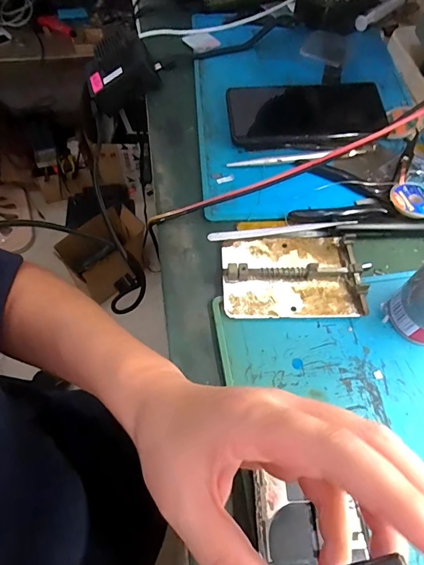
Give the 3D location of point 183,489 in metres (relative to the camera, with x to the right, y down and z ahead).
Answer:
(-0.013, 0.092, 0.167)

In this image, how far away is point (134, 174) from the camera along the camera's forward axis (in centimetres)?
128.6

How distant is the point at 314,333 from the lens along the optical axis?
306mm

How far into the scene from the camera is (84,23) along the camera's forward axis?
0.897 m

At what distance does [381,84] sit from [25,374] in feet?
1.847

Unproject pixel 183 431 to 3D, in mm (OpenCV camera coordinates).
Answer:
(-13, 69, 175)

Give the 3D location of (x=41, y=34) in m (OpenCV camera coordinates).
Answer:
(-0.391, -0.570, 0.882)

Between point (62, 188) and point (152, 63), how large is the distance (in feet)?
3.109

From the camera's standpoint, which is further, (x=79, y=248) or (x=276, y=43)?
(x=79, y=248)

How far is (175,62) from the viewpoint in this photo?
0.468 metres

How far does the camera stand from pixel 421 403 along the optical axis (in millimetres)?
279

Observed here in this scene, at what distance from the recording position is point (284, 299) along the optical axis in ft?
1.030

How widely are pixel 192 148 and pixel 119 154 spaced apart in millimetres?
884

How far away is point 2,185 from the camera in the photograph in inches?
50.58

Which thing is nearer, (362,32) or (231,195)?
(231,195)

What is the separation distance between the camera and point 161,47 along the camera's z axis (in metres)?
0.450

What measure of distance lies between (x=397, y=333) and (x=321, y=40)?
1.298 ft

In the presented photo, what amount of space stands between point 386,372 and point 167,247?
0.211m

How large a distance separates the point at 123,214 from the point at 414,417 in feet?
3.232

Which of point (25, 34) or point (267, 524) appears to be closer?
point (267, 524)

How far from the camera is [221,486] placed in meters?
0.167

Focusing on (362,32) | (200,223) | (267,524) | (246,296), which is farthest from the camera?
(362,32)

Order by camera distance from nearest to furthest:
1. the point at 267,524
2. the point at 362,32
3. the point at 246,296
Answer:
the point at 267,524, the point at 246,296, the point at 362,32
